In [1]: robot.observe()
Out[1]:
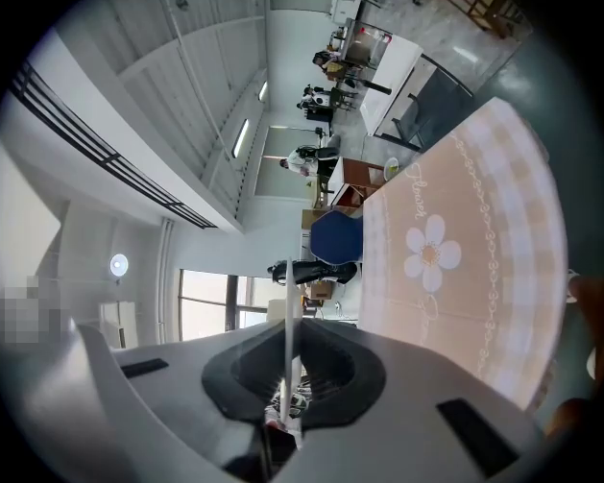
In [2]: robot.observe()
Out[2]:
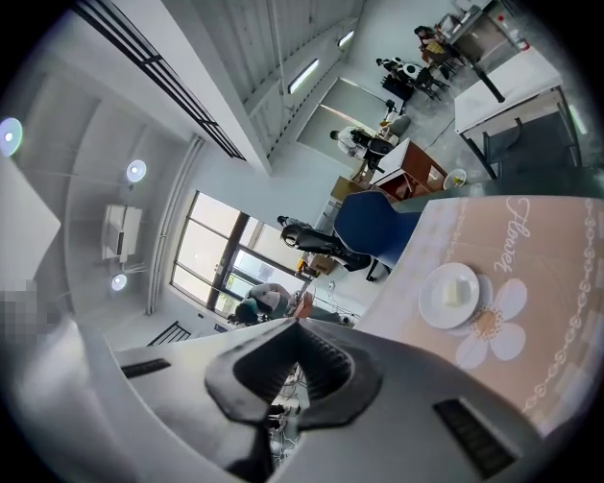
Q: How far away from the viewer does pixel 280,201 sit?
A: 11.7 feet
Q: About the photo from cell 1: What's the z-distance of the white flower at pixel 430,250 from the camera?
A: 0.9 feet
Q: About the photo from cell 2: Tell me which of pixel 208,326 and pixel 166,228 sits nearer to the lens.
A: pixel 166,228
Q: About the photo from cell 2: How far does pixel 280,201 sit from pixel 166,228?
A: 11.0 feet
